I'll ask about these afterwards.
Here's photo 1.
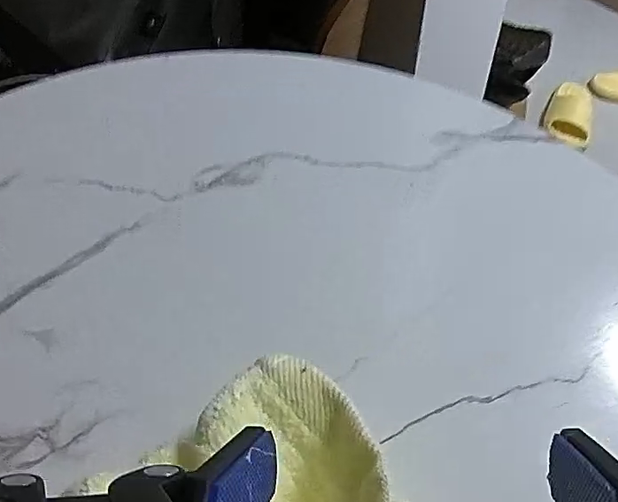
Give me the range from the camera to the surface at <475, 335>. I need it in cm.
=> 26.4 cm.
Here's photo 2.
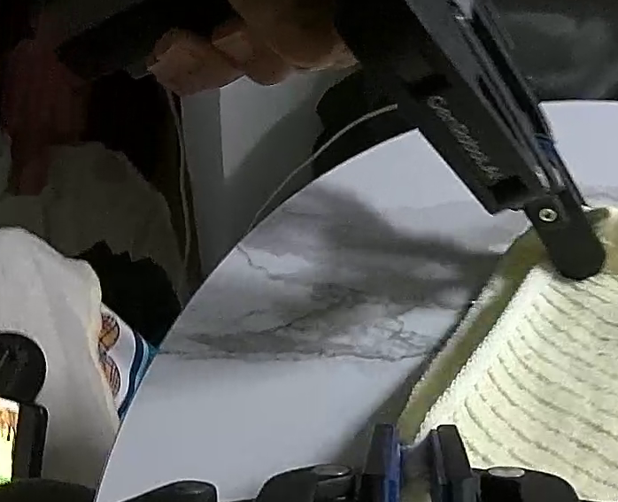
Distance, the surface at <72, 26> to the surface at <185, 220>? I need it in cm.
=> 106.5 cm.
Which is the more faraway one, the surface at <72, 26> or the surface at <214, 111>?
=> The surface at <214, 111>.
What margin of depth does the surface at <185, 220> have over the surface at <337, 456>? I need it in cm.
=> 108.8 cm.
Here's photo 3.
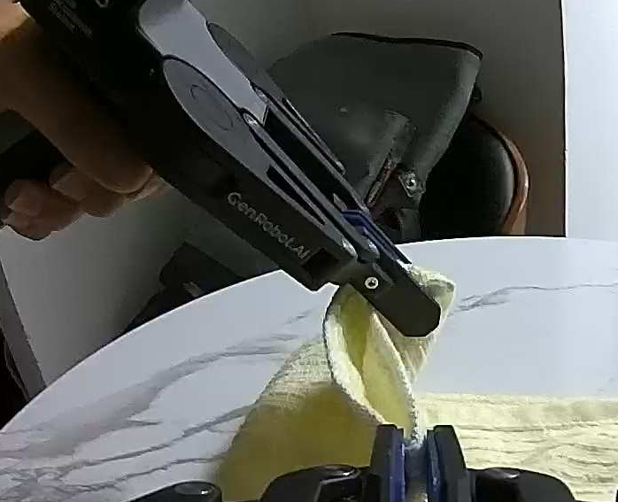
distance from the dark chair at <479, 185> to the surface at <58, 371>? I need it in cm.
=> 65.5 cm.
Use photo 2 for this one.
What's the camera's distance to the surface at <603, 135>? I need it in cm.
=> 33.4 cm.
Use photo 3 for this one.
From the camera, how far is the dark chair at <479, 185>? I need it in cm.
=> 80.3 cm.
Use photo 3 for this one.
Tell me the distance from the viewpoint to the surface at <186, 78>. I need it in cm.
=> 20.1 cm.
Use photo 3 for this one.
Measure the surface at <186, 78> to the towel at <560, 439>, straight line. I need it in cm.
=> 22.2 cm.
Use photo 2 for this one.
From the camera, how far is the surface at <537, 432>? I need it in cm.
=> 18.4 cm.
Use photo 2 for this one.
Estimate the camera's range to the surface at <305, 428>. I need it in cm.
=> 19.0 cm.
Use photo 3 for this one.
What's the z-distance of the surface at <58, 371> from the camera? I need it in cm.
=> 92.3 cm.
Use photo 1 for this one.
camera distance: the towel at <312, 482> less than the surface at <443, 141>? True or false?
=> True.
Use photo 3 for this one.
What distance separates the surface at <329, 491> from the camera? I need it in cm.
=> 9.3 cm.
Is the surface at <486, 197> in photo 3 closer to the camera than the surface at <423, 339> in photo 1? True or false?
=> False.
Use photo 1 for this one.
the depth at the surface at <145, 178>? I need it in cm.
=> 32.1 cm.
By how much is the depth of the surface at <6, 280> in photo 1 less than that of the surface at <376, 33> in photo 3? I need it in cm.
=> 71.9 cm.
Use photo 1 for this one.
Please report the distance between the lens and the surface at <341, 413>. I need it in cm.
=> 21.0 cm.
